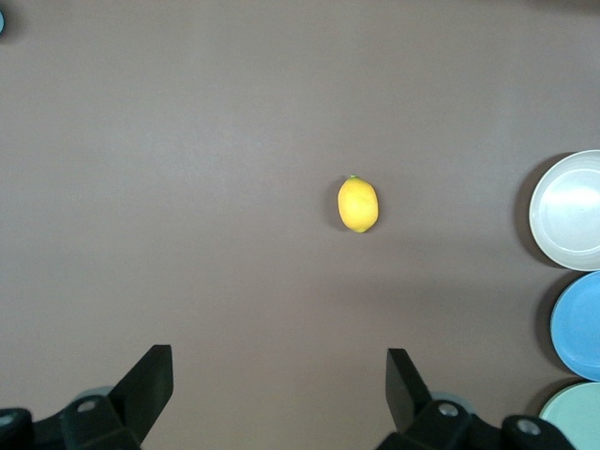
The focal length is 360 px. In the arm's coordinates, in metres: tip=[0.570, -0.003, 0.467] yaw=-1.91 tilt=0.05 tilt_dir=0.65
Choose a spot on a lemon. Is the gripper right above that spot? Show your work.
Lemon: at (357, 197)
Spot straight below the gripper: (307, 247)
Error right in the image ≈ 0.080 m
Error up in the image ≈ 0.085 m
Image right, in the arm's axes = (cos(yaw), sin(yaw)) = (cos(-1.91), sin(-1.91)) = (-0.333, -0.943)
Image up, in the arm's axes = (-sin(yaw), cos(yaw)) = (0.943, -0.333)
Move = error right × image right + error up × image up = 0.080 × (-0.333, -0.943) + 0.085 × (0.943, -0.333) = (0.054, -0.104) m
New position = tip + move = (0.570, -0.003) + (0.054, -0.104) = (0.624, -0.107) m
Length of the move = √(0.054² + (-0.104)²) = 0.117 m
Lined up (within 0.02 m)? 0.117 ≥ 0.02, so no
